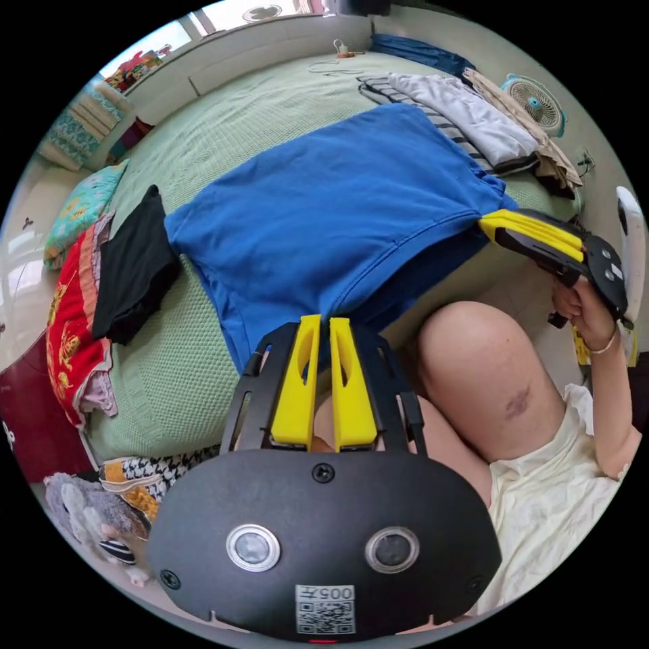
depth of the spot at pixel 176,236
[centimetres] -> Roughly 24.3 centimetres.
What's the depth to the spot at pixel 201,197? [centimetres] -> 25.1 centimetres.
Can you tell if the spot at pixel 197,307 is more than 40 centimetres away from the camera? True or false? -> false
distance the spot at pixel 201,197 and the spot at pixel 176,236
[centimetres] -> I'd say 8.6 centimetres.
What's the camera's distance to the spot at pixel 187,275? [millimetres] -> 285 millimetres.
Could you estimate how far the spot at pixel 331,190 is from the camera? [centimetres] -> Its depth is about 25.8 centimetres.
